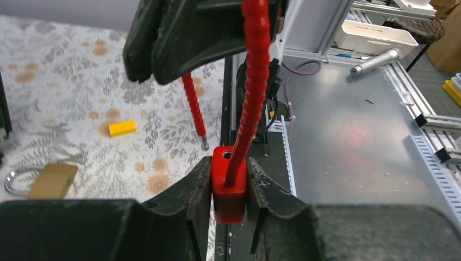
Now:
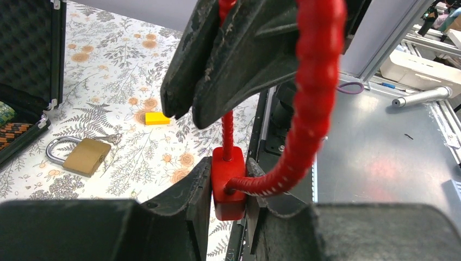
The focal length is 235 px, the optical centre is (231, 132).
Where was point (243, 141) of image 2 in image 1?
[214, 135]
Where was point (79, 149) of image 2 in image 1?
[42, 177]
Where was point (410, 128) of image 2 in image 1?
[369, 93]
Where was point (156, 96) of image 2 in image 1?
[117, 105]
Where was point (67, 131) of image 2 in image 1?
[26, 160]
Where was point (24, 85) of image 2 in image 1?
out of view
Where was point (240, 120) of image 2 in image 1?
[207, 115]
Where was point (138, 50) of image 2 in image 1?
[89, 60]
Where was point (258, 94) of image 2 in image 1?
[221, 84]
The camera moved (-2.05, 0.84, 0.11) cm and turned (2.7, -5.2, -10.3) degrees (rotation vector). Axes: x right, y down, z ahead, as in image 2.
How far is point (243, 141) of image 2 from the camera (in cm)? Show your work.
Match in image 1: (214, 135)
Lens distortion: small
With the camera's turn undone = (214, 135) rotated by (-2.7, 5.2, 10.3) degrees = (234, 145)
Parallax in x = 234 - 243 = -9 px, too small to triangulate
Estimated depth ≈ 51.5 cm
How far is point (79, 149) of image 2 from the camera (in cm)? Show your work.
Match in image 1: (42, 177)
Lens distortion: small
With the camera's turn undone = (42, 177) rotated by (-2.7, 5.2, 10.3) degrees = (68, 154)
Parallax in x = 68 - 79 = -11 px
Pixels from centre = 68 - 231 = -163 px
Depth = (focal length * move right - pixels from centre * move ahead) / parallax = (235 * (-2.05) - (-163) * 0.11) / (-11) = (-481.75 - (-17.93)) / (-11) = -463.82 / (-11) = 42.2 cm
